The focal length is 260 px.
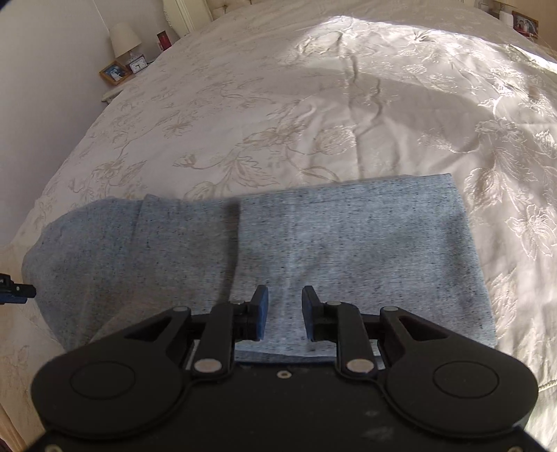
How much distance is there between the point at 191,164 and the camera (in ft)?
1.118

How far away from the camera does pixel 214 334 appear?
0.071 m

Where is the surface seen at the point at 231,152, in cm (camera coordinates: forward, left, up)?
(33.4, 7.4, 10.5)

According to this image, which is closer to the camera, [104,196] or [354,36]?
[104,196]

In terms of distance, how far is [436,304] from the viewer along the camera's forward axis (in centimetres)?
17.7

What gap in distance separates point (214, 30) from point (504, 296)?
4.559ft

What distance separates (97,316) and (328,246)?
265mm

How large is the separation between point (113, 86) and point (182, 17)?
2.186ft

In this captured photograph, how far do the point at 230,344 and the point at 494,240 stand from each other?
246 millimetres

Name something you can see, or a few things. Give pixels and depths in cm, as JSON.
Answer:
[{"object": "lamp", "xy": [124, 38], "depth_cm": 112.1}, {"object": "pants", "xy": [313, 236], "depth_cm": 23.0}, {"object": "floral bedspread", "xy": [313, 104], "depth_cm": 36.1}]

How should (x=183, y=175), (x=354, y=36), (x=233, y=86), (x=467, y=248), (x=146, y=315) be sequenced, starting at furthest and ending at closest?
1. (x=354, y=36)
2. (x=233, y=86)
3. (x=183, y=175)
4. (x=146, y=315)
5. (x=467, y=248)

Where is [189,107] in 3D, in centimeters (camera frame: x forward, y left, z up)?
(47.5, 20.3, 25.7)

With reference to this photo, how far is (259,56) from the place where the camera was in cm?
59.1

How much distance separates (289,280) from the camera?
21.7cm

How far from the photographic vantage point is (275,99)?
0.397 metres

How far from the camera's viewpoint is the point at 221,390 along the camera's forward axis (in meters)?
0.049

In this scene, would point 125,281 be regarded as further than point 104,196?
No

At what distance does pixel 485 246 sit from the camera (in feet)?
0.619
